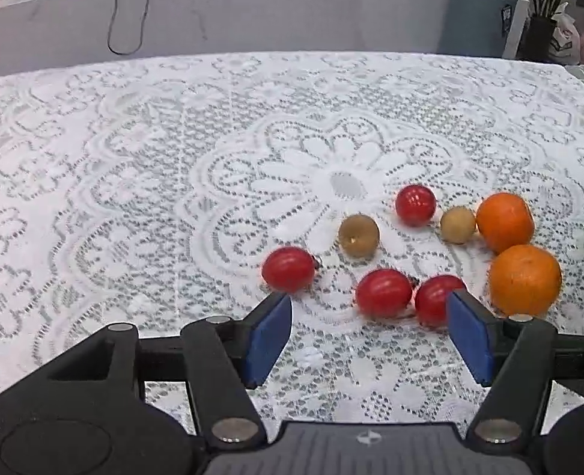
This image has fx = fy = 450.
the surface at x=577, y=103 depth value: 498mm
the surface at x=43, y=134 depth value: 396mm
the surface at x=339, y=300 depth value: 268mm
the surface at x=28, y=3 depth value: 1235mm
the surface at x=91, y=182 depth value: 343mm
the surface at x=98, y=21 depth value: 1343mm
